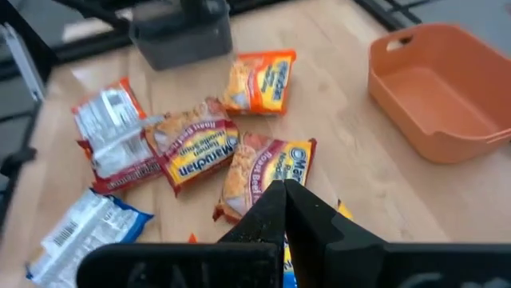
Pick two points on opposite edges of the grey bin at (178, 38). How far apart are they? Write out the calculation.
Physical size: about 18.2 cm
Opposite edges: (130, 38), (229, 27)
Size in pixels = sqrt((229 - 130)^2 + (38 - 27)^2) = 100 px
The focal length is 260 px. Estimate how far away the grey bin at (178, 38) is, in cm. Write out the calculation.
Distance = focal length * physical size / size in pixels = 260 * 18.2 / 100 = 47.3 cm
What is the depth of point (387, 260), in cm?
3.5
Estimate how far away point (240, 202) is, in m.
0.307
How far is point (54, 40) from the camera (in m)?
0.624
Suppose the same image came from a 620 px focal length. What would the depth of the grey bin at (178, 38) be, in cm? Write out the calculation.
Distance = focal length * physical size / size in pixels = 620 * 18.2 / 100 = 112.8 cm
